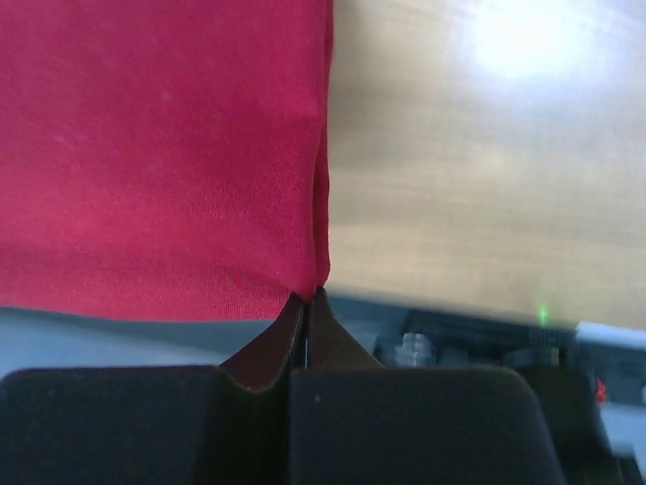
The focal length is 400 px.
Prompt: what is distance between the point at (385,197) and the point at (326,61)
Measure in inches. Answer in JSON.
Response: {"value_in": 3.0}

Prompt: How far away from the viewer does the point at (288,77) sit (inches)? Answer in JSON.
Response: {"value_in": 6.9}

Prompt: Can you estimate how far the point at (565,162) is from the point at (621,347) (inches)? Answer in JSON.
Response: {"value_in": 6.7}

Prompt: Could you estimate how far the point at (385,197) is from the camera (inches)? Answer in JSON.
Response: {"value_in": 8.4}

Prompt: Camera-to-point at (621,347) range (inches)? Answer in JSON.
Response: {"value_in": 10.8}

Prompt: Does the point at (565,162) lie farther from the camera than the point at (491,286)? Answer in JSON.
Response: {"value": false}

